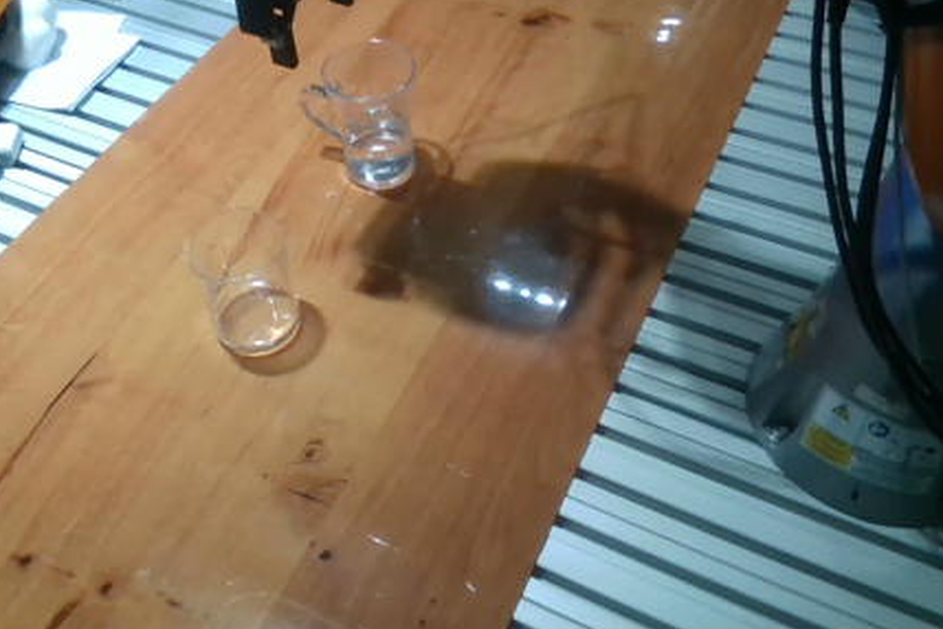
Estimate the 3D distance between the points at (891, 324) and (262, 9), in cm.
48.7
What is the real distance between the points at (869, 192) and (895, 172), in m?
0.163
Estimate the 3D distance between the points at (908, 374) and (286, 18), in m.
0.507
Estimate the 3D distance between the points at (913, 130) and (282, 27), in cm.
45.3
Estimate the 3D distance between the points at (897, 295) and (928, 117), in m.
0.196
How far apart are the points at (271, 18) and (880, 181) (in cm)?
44.7
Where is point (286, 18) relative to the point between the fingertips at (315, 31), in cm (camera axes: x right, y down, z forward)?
-1.3, 0.4, -6.8
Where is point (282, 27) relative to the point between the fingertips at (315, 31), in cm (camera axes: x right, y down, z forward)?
-1.6, 1.1, -6.9
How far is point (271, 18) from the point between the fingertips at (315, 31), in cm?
9.1
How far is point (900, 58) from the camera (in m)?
0.516
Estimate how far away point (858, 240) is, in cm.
69.4
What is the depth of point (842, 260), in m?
0.702
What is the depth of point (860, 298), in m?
0.681
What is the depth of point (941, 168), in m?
0.507
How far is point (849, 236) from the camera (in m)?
0.703
